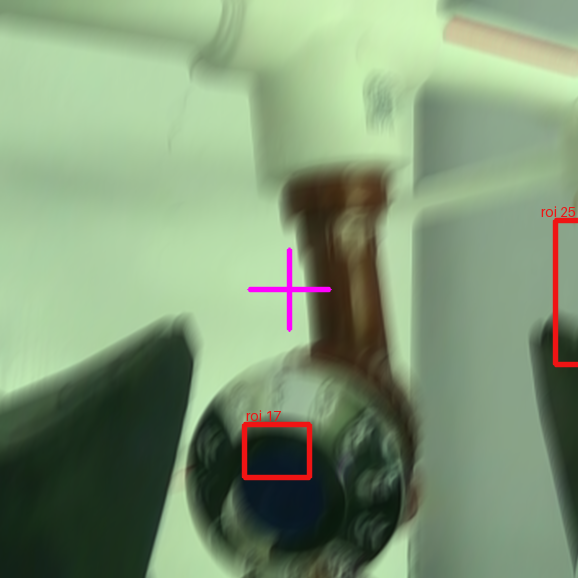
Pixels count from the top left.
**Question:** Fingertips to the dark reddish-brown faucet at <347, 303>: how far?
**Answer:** 11 millimeters

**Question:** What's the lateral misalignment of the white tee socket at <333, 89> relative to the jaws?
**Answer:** left: 6 millimeters

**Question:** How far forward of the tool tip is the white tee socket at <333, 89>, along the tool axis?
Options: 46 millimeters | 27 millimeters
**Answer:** 46 millimeters

